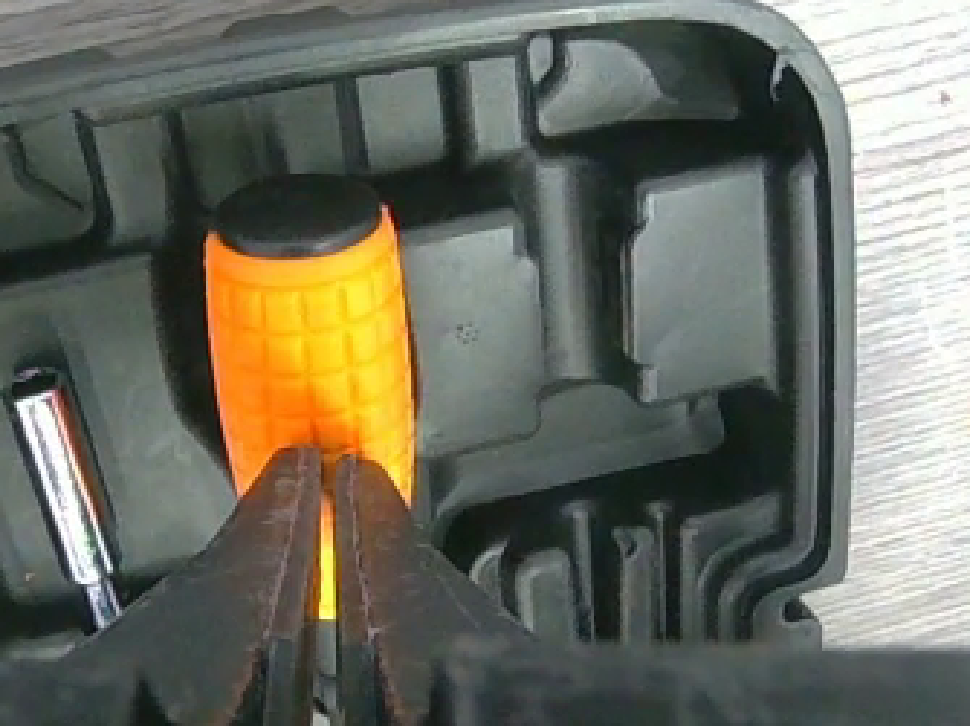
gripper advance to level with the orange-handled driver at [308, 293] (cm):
1.2
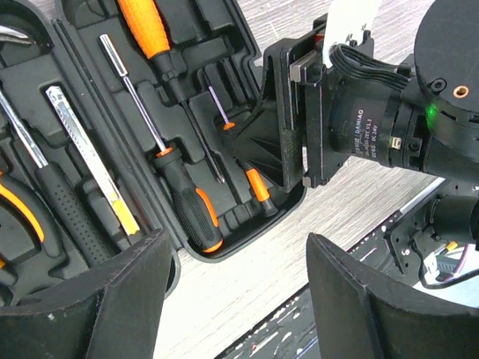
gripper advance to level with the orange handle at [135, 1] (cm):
20.9
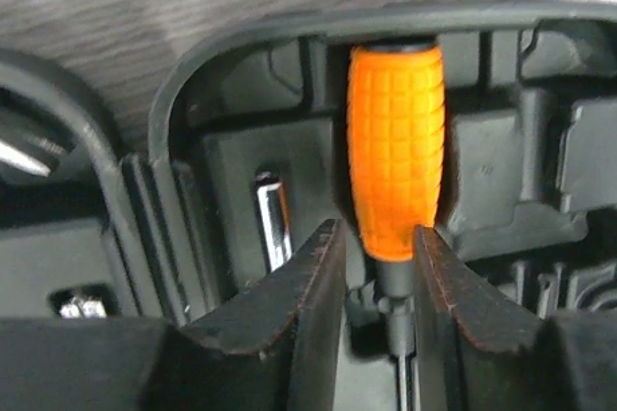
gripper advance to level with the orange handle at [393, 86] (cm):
1.8
